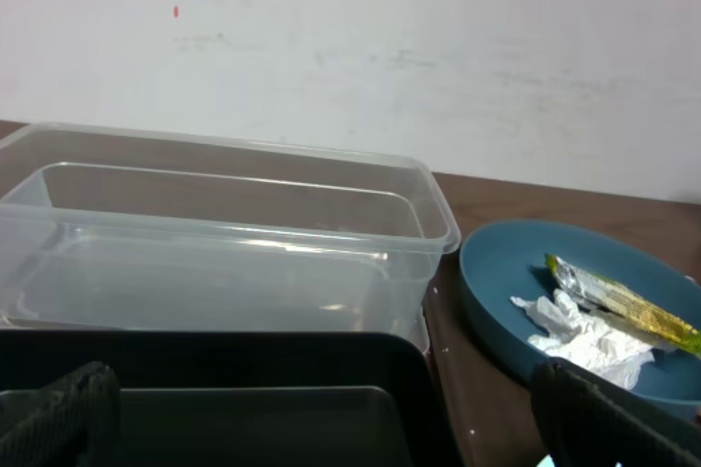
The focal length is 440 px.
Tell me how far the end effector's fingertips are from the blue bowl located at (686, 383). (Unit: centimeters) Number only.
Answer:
32.5
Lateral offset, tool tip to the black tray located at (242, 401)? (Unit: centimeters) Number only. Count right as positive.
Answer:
-4.9
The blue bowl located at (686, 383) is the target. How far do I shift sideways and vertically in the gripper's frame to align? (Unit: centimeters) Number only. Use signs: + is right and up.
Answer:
24.5, -15.2
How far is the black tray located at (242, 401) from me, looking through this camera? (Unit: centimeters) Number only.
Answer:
27.1
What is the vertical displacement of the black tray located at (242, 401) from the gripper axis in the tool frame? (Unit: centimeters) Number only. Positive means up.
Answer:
-14.3
